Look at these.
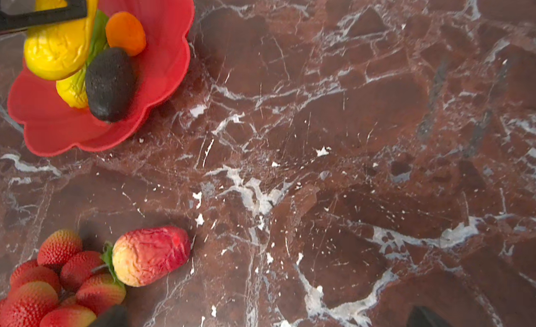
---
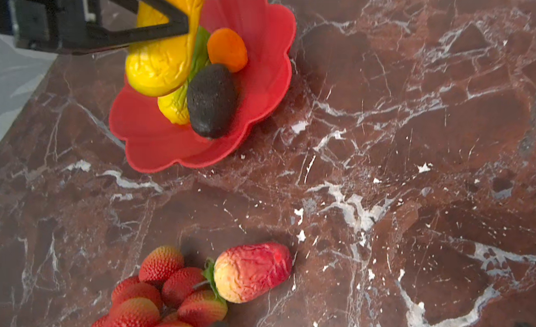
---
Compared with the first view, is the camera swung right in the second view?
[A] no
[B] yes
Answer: A
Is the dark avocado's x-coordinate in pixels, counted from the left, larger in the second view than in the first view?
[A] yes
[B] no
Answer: A
